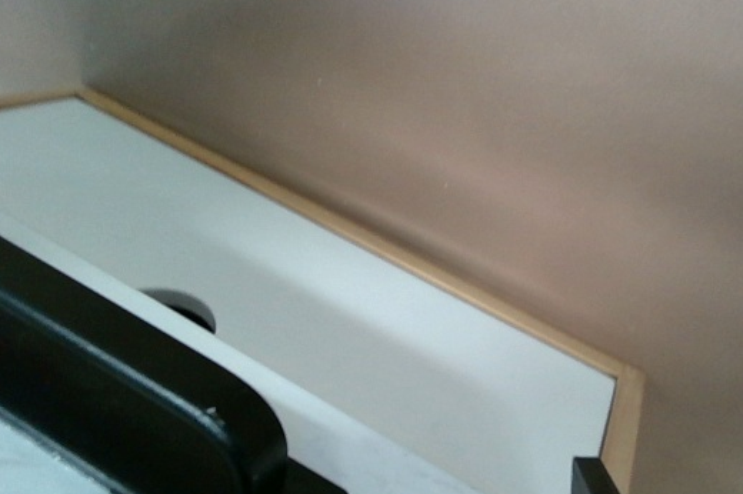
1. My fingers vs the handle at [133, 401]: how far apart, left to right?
left: 69 mm
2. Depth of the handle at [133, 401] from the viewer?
~137 mm
